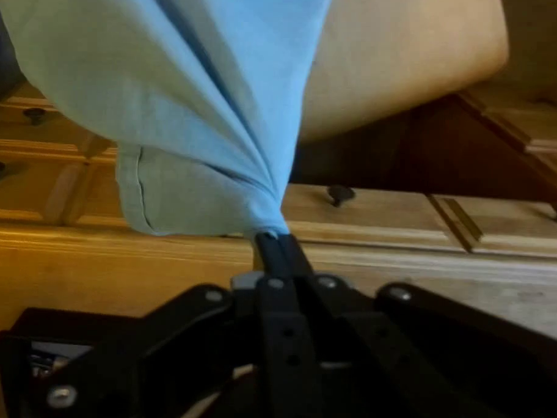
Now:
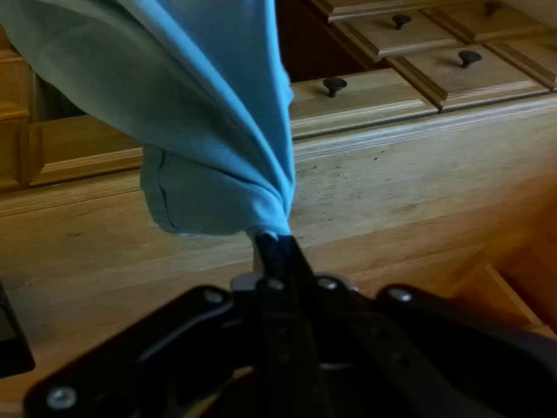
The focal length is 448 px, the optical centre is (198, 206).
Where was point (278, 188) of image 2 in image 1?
moved
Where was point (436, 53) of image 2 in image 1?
out of view
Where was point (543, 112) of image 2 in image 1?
out of view
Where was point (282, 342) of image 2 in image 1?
on the gripper
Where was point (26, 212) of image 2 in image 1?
[220, 261]
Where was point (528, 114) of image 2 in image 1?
out of view
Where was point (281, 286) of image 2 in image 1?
on the gripper
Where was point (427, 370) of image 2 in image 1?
on the gripper
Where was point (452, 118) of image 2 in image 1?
out of view
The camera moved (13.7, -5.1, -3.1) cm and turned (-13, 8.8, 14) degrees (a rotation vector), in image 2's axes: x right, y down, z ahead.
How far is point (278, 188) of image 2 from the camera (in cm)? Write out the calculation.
Same point in image 1: it moved, so can't triangulate
Depth by eye ≈ 16.7 cm
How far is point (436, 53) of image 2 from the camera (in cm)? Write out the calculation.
Same point in image 1: out of view, so can't triangulate
Depth by eye ≈ 67.1 cm
